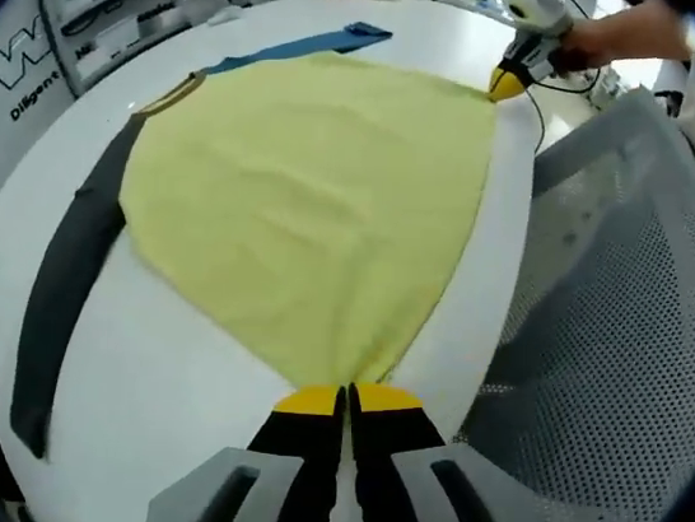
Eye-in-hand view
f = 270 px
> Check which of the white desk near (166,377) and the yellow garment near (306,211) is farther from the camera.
yellow garment
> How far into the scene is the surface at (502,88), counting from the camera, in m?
0.241
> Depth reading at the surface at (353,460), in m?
0.109
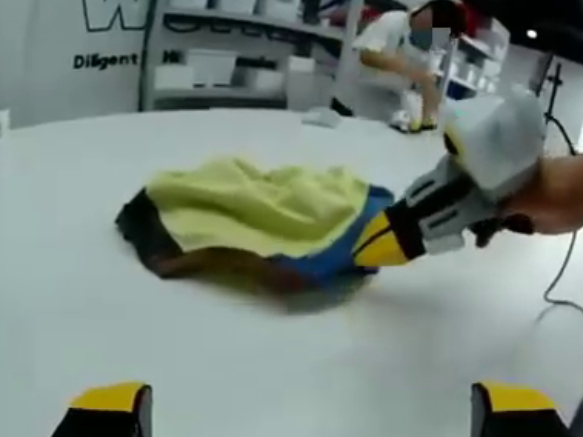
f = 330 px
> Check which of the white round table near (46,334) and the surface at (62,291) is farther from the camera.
surface at (62,291)
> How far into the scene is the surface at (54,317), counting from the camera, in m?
0.211
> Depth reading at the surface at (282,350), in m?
0.232
